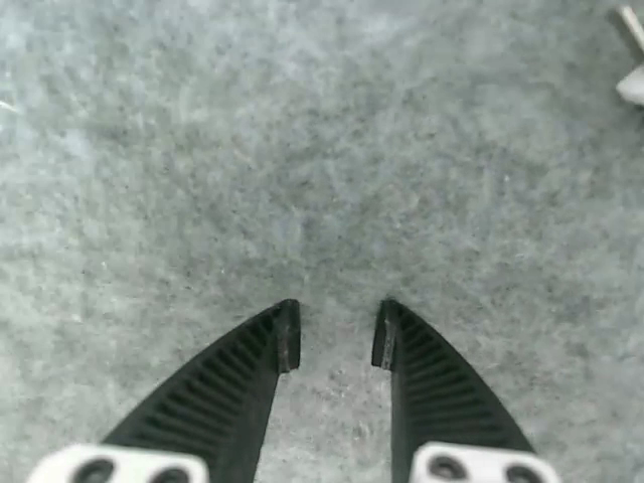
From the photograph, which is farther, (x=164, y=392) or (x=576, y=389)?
(x=576, y=389)

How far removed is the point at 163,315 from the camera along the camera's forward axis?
160mm

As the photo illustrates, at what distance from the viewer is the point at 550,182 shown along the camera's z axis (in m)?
0.14

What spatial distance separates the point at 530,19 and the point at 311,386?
13.7cm

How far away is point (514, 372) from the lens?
0.16 meters

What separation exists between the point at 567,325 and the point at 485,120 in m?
0.08

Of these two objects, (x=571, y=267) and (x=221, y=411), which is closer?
(x=221, y=411)

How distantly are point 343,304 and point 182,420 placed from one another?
7.7 centimetres

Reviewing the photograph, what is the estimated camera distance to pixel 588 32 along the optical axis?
0.13m

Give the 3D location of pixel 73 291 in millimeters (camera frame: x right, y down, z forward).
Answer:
(-89, 17, 157)

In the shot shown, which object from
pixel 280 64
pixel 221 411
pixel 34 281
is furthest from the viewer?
pixel 34 281

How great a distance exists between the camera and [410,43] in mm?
131

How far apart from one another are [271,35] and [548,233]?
10.5 cm

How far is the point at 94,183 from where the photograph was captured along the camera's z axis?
14.7 cm

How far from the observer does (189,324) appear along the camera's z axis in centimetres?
16.0

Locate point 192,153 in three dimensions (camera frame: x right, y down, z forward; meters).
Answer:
(-0.043, -0.028, 0.143)

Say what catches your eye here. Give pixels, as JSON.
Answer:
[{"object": "plug", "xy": [634, 79]}]

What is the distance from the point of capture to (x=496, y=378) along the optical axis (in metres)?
0.16
